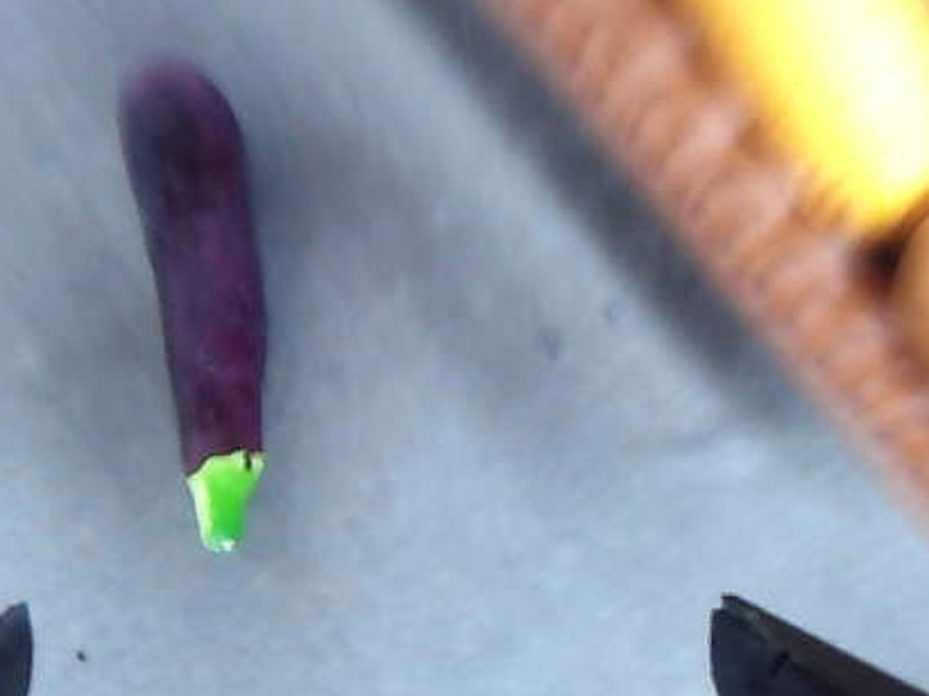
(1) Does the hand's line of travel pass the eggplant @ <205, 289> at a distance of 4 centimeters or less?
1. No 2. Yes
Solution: 1
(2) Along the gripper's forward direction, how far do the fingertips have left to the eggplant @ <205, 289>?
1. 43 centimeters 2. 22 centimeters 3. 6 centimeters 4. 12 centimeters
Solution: 2
